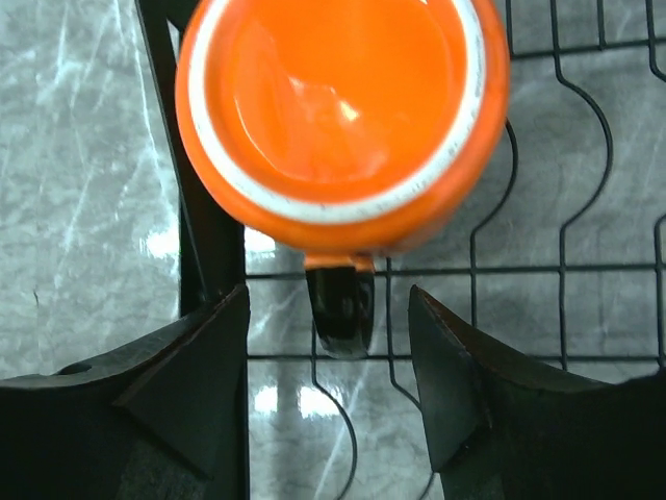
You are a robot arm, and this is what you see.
Q: Tell me how far into the scene the point at (71, 348) sits, measured from the camera. Report lengths in m.
A: about 0.232 m
Q: From the camera's viewpoint, is the point at (526, 50) closer in than the point at (185, 213)? Return a boolean.
A: false
Q: Range to the point at (311, 49) in m?
A: about 0.097 m
